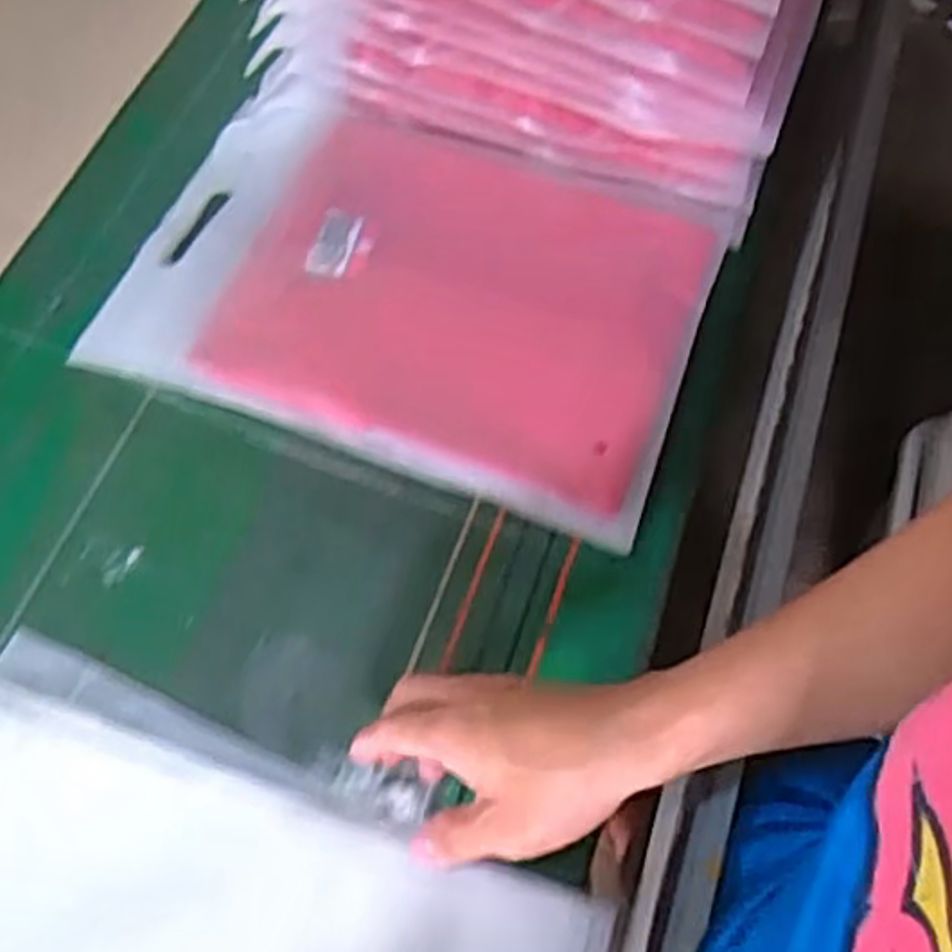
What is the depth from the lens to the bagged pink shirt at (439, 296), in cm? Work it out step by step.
Edge pixels: (159, 221), (677, 401)
Real span across the line of sight ~ 35.3 cm
Span in pixels = sqrt((677 - 159)**2 + (401 - 221)**2) = 548 px
Focal length ~ 1050 px
Distance from the camera = focal length * real span / span in pixels = 1050 * 35.3 / 548 = 67.6 cm
